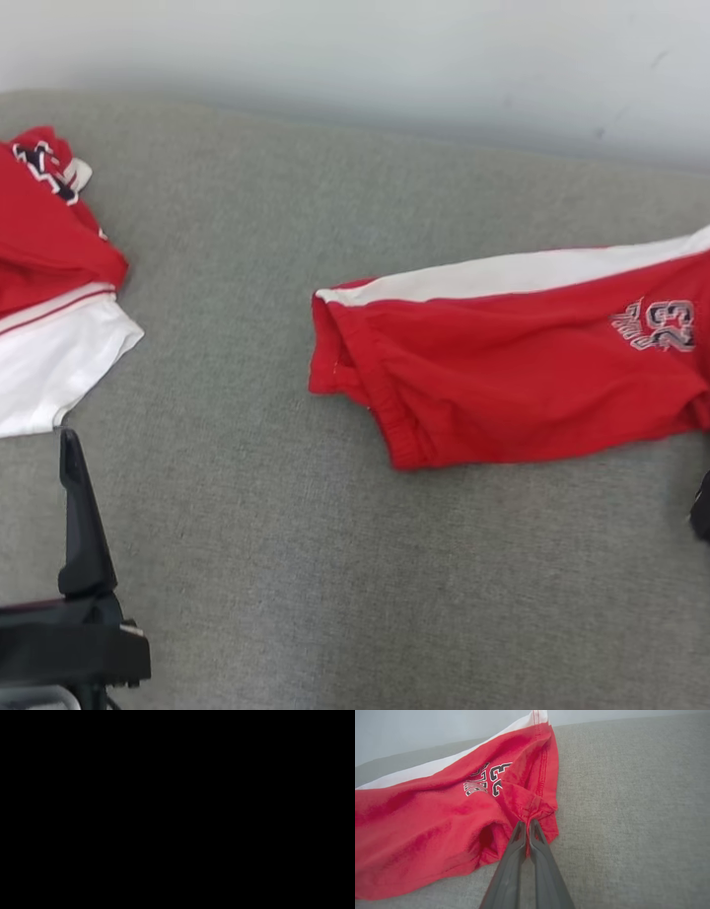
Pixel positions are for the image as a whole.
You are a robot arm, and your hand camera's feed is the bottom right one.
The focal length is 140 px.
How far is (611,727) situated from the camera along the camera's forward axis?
167 mm

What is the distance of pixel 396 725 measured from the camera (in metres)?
0.38

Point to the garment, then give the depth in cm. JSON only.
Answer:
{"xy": [438, 826], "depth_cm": 12.3}

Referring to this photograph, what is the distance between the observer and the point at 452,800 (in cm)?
13.9

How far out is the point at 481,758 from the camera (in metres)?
0.15

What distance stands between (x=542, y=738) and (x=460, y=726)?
35.3 centimetres

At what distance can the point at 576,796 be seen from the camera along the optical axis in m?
0.12

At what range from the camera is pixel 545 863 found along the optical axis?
0.07 meters

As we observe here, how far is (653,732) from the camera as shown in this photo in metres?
0.14

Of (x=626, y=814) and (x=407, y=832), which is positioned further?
(x=407, y=832)

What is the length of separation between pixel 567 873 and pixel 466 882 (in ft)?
0.26

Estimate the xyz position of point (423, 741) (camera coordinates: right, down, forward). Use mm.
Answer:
(-358, -257, 425)

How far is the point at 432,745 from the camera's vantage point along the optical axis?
43.0cm

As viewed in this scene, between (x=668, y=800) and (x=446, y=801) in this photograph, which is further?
(x=446, y=801)

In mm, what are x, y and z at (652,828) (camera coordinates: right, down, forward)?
(84, 6, 93)

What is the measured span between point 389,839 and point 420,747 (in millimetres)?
477

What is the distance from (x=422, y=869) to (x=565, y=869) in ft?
0.37
